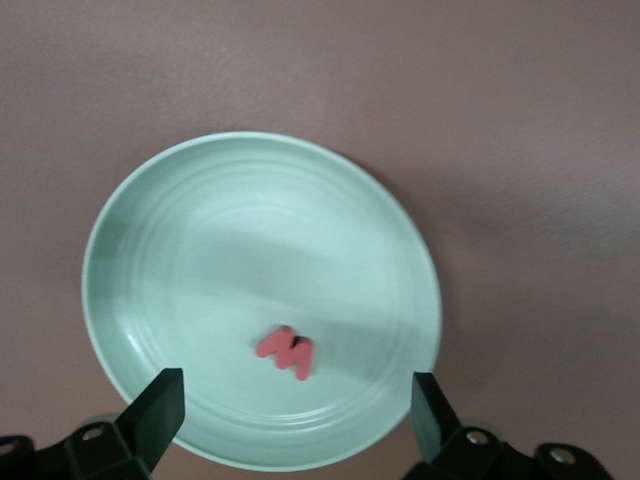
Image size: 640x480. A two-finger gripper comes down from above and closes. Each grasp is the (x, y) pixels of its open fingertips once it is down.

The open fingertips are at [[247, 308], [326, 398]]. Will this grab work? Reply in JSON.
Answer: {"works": true}

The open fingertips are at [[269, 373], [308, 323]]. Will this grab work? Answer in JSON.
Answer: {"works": true}

